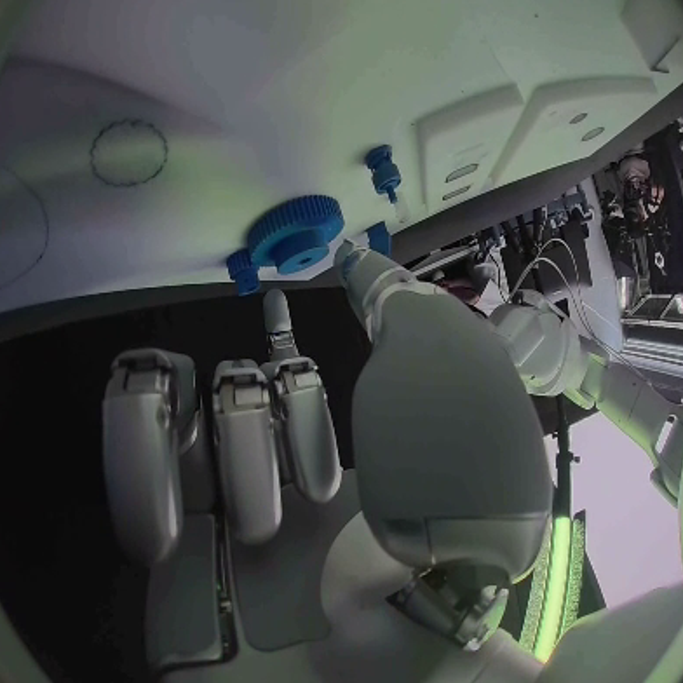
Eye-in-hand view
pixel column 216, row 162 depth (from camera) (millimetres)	67
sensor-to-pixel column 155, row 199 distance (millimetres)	64
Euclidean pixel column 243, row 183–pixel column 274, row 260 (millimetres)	57
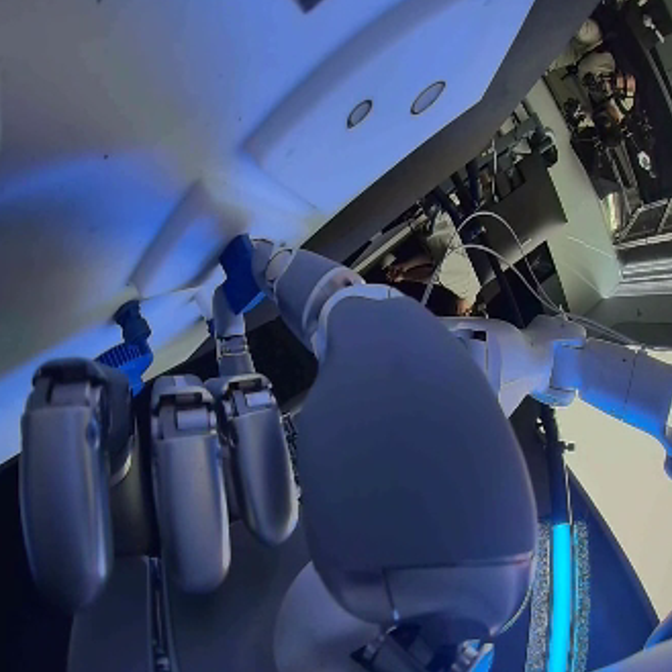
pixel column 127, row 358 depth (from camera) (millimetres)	132
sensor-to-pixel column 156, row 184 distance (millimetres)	67
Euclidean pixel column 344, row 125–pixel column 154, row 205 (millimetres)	75
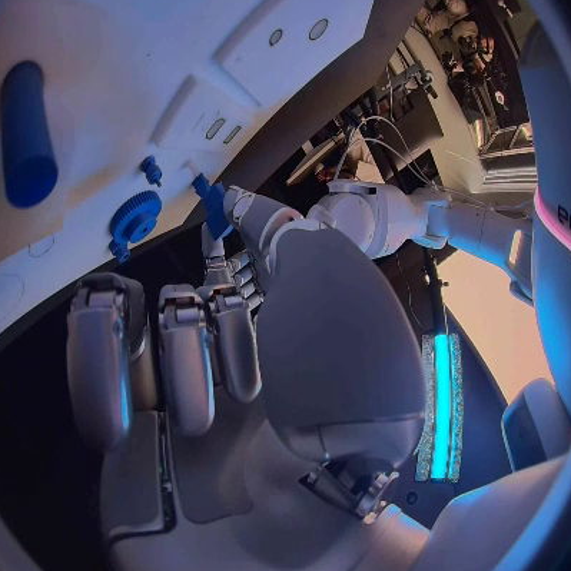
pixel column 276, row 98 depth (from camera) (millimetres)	176
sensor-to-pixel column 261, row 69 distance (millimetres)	114
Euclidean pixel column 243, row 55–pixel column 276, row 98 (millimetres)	99
